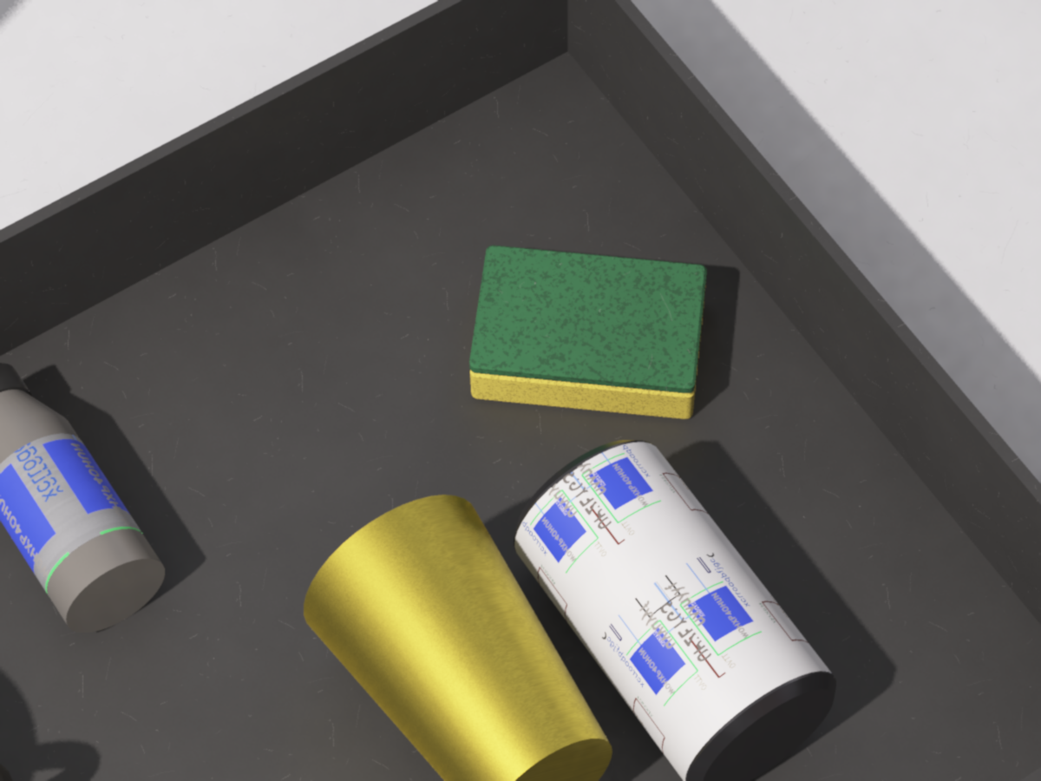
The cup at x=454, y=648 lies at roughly 40.0 inches from the camera.
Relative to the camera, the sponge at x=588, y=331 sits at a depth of 44.6 inches.
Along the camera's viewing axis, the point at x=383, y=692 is 40.6 inches out.
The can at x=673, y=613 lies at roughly 40.5 inches from the camera.
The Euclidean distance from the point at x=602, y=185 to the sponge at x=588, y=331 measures 3.6 inches.
